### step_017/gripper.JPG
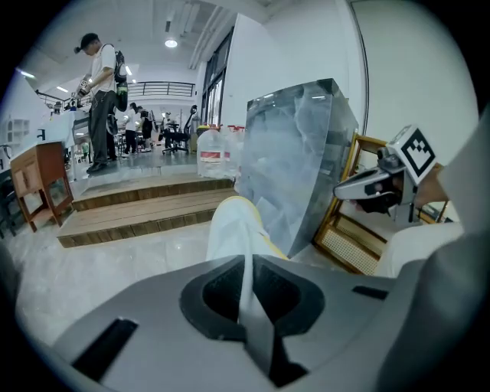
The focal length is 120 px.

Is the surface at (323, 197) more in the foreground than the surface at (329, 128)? No
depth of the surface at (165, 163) Around 122.0cm
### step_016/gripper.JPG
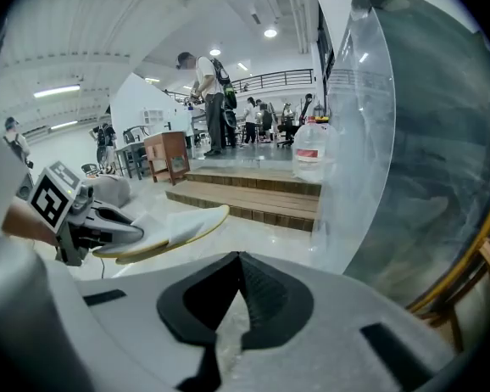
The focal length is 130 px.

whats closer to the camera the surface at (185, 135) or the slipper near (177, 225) The slipper near (177, 225)
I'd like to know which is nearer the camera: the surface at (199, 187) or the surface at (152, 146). The surface at (199, 187)
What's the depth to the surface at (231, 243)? Around 73.6cm
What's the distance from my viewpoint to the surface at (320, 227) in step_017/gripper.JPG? Around 62.4cm
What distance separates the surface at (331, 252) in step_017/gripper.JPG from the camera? Around 54.7cm
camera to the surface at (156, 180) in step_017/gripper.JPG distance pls Around 92.2cm
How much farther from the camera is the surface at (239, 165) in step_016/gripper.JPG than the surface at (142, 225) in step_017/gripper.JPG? 101.7cm
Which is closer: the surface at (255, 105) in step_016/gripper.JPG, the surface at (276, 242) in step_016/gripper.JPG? The surface at (276, 242) in step_016/gripper.JPG
